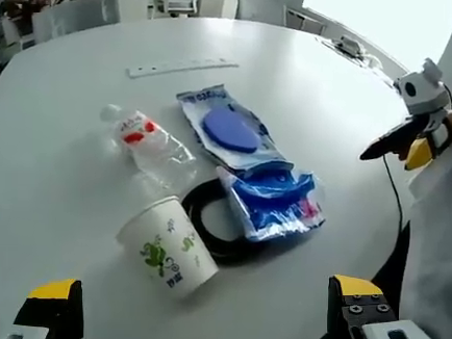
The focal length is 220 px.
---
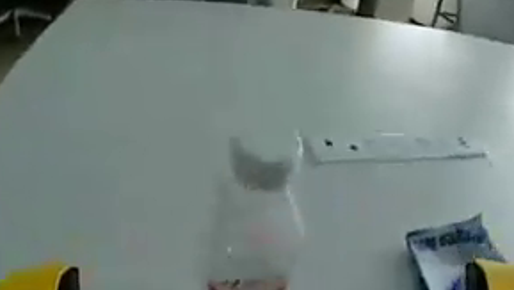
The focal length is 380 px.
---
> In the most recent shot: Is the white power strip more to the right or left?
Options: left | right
right
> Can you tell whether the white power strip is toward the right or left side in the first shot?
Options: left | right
left
